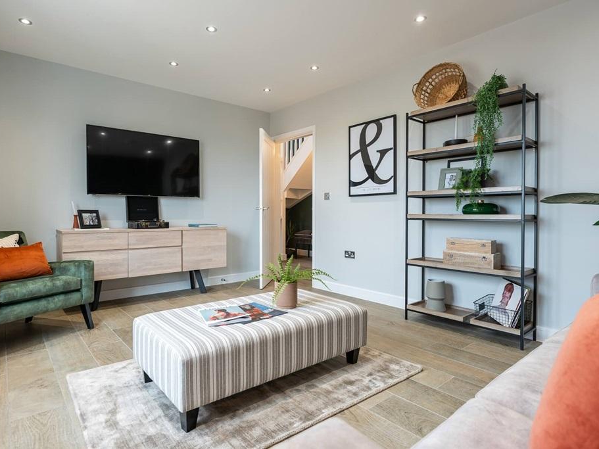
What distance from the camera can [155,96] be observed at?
407 cm

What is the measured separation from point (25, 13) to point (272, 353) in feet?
9.94

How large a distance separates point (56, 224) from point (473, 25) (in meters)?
4.20

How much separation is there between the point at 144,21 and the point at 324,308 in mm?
2535

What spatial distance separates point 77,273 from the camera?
276 cm

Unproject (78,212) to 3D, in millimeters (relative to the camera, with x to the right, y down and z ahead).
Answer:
(-2270, -121, 3476)

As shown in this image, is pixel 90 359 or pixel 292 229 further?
pixel 292 229

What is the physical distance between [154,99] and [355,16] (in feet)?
8.47

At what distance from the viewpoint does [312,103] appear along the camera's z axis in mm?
4496

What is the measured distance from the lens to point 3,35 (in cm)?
284

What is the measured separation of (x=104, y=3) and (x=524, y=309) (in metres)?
3.70

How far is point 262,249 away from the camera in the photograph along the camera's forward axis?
14.0 ft

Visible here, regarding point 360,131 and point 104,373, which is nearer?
point 104,373

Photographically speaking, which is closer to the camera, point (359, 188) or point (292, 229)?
point (359, 188)

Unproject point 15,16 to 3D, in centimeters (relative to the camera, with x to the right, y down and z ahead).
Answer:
(-216, -158, 256)

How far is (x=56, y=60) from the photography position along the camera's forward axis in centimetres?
334

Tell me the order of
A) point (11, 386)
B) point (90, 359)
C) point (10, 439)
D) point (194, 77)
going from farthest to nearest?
point (194, 77) > point (90, 359) > point (11, 386) > point (10, 439)

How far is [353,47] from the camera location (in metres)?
3.13

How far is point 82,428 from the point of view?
4.88 ft

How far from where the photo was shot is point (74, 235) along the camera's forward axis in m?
3.15

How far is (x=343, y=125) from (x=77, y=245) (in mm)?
3065

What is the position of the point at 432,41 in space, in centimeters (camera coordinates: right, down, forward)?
(115, -159, 306)

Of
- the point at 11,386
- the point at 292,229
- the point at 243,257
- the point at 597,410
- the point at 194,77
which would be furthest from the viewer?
the point at 292,229
